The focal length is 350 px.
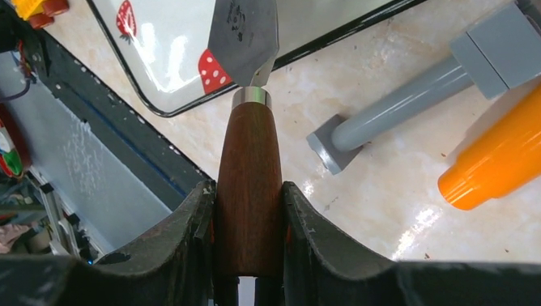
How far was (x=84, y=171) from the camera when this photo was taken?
2.149 ft

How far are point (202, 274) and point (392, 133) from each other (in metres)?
0.180

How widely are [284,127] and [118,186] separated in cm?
40.1

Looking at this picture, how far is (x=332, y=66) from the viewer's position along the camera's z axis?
0.772 feet

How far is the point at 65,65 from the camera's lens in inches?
19.77

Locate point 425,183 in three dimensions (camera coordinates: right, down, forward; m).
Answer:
(0.102, 0.020, 0.235)

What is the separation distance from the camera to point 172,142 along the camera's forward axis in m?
0.414

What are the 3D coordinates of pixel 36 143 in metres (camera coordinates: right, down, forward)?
(-0.540, -0.022, 0.785)

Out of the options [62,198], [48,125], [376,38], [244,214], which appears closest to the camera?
[244,214]

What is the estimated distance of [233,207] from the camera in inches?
4.78

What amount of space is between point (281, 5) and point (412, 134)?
121 mm

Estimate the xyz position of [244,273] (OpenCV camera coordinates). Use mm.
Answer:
(-8, 36, 107)

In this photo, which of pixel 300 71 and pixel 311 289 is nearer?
pixel 311 289

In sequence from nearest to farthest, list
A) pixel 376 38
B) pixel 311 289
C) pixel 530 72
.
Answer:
pixel 311 289 < pixel 530 72 < pixel 376 38

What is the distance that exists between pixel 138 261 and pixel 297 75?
0.682ft

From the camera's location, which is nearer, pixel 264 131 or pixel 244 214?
pixel 244 214

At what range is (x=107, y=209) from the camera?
2.205ft

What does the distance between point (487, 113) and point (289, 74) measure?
0.425 feet

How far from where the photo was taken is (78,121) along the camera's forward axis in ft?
1.824

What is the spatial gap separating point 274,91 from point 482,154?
150 millimetres

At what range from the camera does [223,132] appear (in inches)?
13.48

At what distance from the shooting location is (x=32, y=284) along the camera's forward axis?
0.032 m

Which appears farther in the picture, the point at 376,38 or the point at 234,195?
the point at 376,38
